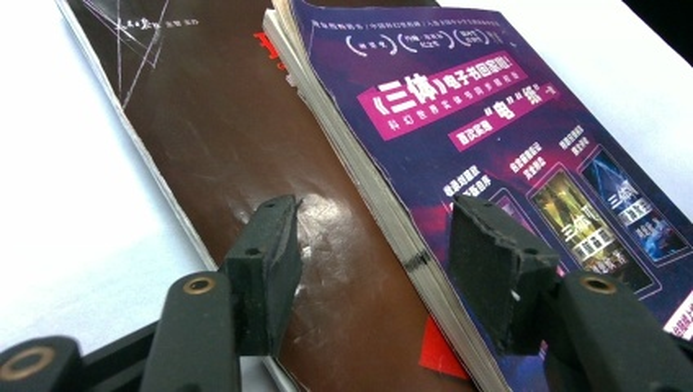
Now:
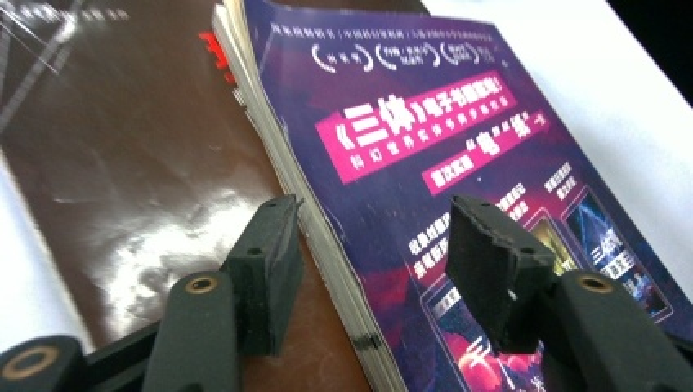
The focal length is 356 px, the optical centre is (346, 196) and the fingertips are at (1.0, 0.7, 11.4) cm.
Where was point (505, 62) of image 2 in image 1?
[513, 43]
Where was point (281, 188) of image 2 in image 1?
[332, 149]
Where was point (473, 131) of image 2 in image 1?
[489, 100]
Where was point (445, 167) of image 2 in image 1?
[468, 129]
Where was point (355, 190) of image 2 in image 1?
[394, 145]
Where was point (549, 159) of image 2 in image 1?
[562, 122]
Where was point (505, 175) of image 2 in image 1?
[522, 135]
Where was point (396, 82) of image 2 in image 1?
[418, 62]
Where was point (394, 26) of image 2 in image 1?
[412, 18]
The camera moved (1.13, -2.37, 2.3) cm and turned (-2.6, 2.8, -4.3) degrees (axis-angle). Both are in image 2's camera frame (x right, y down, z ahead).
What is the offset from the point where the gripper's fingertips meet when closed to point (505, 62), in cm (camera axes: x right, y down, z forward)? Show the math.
Match in image 1: (513, 43)
Lens distortion: small
Corrected for the turn = (513, 43) rotated by (2.6, -2.8, 4.3) degrees = (507, 40)
Shift in y = 40 − 62 = -22 px
Pixels from centre = 40 − 196 = -156 px
Depth = (focal length × move down − pixels from centre × move ahead) ÷ shift = (356 × (-2.37) − (-156) × 2.3) ÷ (-22) = (-843.72 − (-358.8)) ÷ (-22) = -484.92 ÷ (-22) = 22.0 cm
Right of the camera = (x − centre x) × depth ÷ focal length = (505 − 346) × 22.0 ÷ 356 = 9.8 cm
Down from the camera = (y − centre y) × depth ÷ focal length = (62 − 196) × 22.0 ÷ 356 = -8.3 cm
Offset = (right, down, depth) − fingertips = (9.8, -8.3, 22.0) − (1.0, 0.7, 11.4) = (8.8, -9.0, 10.6) cm
Between the fingers? no
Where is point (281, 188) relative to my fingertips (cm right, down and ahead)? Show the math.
Match in image 1: (332, 149)
Lens distortion: small
Corrected for the turn = (332, 149) rotated by (2.6, -2.8, 4.3) degrees = (319, 131)
Shift in y = 131 − 188 = -57 px
Pixels from centre = 131 − 196 = -65 px
Depth = (focal length × move down − pixels from centre × move ahead) ÷ shift = (356 × (-2.37) − (-65) × 2.3) ÷ (-57) = (-843.72 − (-149.5)) ÷ (-57) = -694.22 ÷ (-57) = 12.2 cm
Right of the camera = (x − centre x) × depth ÷ focal length = (281 − 346) × 12.2 ÷ 356 = -2.2 cm
Down from the camera = (y − centre y) × depth ÷ focal length = (188 − 196) × 12.2 ÷ 356 = -0.3 cm
Offset = (right, down, depth) − fingertips = (-2.2, -0.3, 12.2) − (1.0, 0.7, 11.4) = (-3.2, -1.0, 0.8) cm
Between the fingers? maybe
